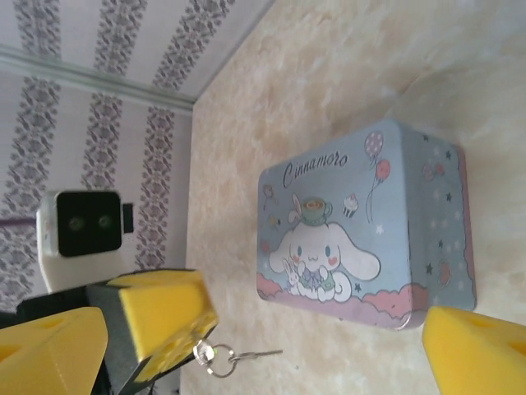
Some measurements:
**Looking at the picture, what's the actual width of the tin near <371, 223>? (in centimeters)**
Roughly 12.6 centimeters

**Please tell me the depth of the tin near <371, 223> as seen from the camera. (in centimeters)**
Roughly 20.6 centimeters

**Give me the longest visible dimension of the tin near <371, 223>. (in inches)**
Roughly 7.2 inches

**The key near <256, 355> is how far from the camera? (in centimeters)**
Roughly 44.2 centimeters

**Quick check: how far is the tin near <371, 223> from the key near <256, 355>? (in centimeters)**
Roughly 31.8 centimeters

